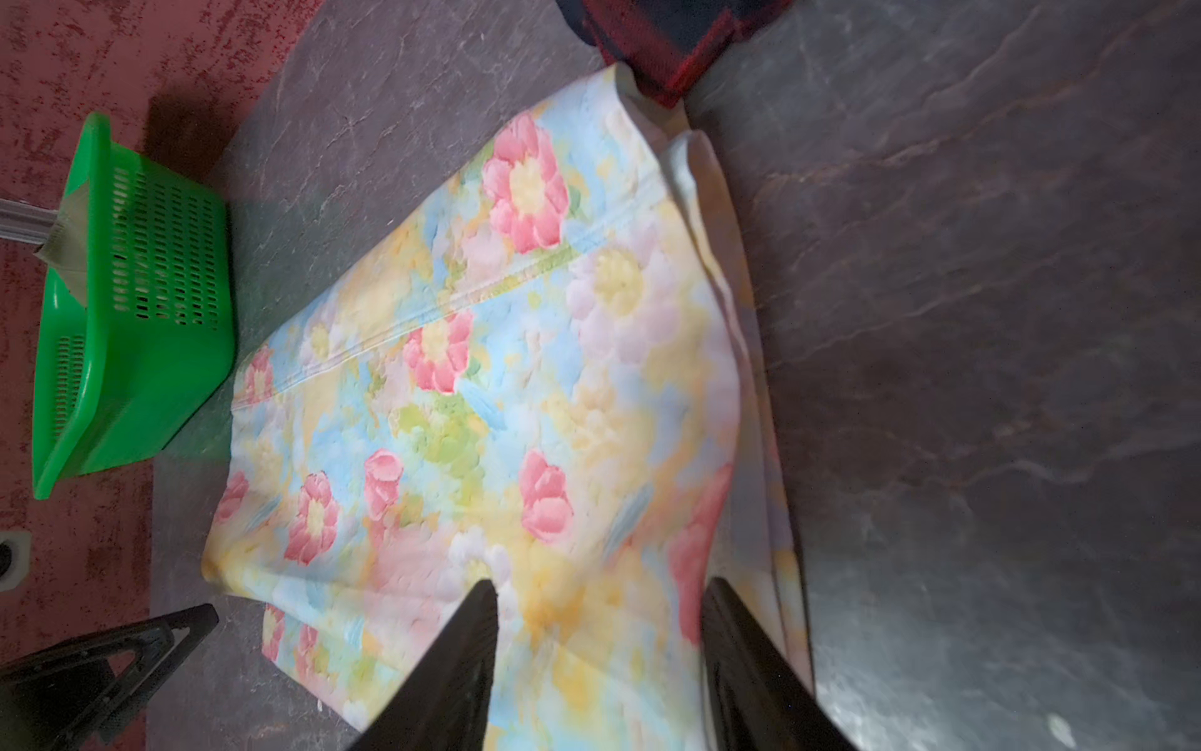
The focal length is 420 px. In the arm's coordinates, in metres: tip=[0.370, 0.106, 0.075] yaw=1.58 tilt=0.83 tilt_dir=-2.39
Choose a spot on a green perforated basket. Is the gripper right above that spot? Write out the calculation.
Green perforated basket: at (131, 326)
Spot straight below the gripper: (667, 557)
Gap right in the picture ≈ -0.429 m
Gap up in the picture ≈ 0.106 m
Picture right, in the arm's axes = (cos(yaw), sin(yaw)) = (cos(1.58), sin(1.58)) = (-0.009, 1.000)
Picture up, in the arm's axes = (-sin(yaw), cos(yaw)) = (-1.000, -0.009)
Move = gap right × picture right + gap up × picture up = -0.429 × (-0.009, 1.000) + 0.106 × (-1.000, -0.009) = (-0.102, -0.430) m
Target = tip + move = (0.370, 0.106) + (-0.102, -0.430) = (0.268, -0.324) m
Length of the move = √((-0.102)² + (-0.430)²) = 0.442 m
Lined up (within 0.02 m)? 0.442 ≥ 0.02, so no
